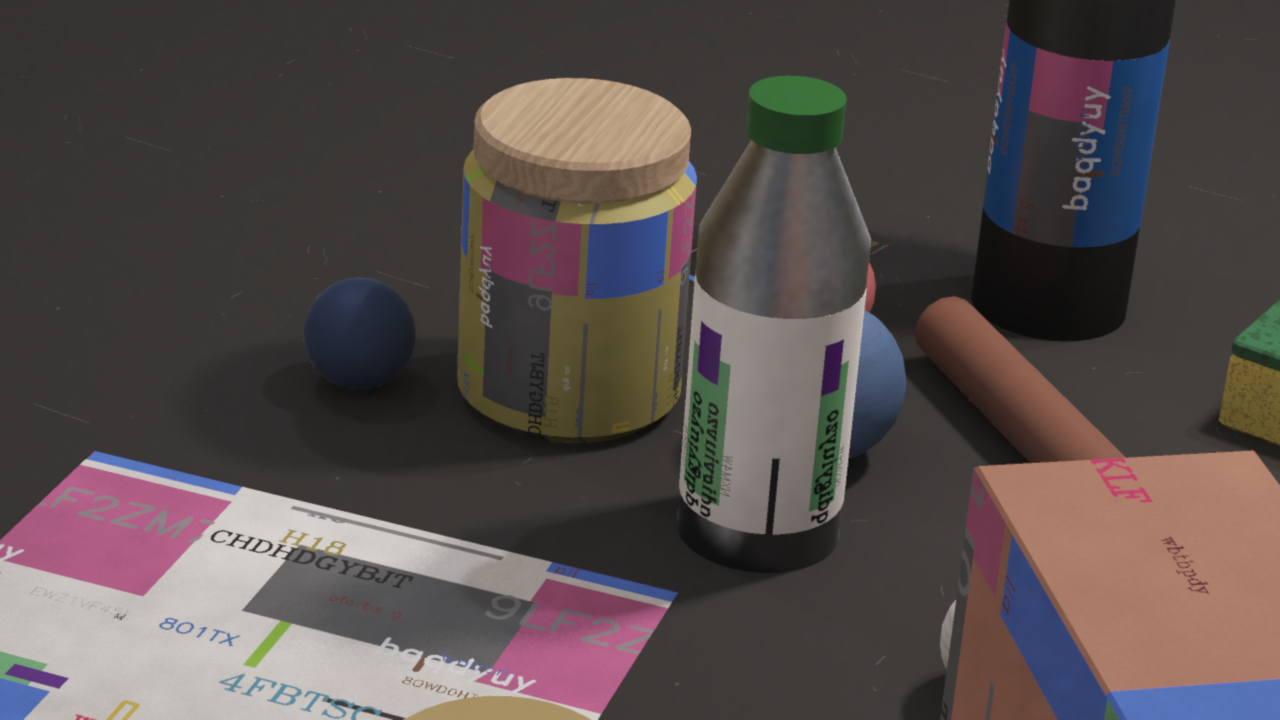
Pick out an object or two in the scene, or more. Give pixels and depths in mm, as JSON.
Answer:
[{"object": "jar", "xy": [575, 259], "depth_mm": 958}, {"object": "ball", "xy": [359, 333], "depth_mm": 998}]

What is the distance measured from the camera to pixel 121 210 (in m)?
1.138

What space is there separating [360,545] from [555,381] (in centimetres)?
9.4

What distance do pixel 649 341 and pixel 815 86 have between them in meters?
0.134

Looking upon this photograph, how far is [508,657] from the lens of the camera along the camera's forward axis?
88.3cm

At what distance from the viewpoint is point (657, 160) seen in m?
0.955

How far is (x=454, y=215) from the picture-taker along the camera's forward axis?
115.1 cm

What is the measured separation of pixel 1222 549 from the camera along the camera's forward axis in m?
0.565

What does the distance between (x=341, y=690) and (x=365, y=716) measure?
1.5cm

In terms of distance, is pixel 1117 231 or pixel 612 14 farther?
pixel 612 14

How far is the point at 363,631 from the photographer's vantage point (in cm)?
89.1

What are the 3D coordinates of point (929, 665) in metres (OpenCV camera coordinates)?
(0.090, 0.095, 0.893)

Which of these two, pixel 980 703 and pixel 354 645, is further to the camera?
pixel 354 645

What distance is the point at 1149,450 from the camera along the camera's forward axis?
101.8 centimetres

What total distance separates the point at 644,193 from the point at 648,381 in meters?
0.072

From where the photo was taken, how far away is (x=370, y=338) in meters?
0.999

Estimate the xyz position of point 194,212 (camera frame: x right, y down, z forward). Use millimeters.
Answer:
(-177, -59, 1140)

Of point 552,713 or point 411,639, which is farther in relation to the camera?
point 411,639
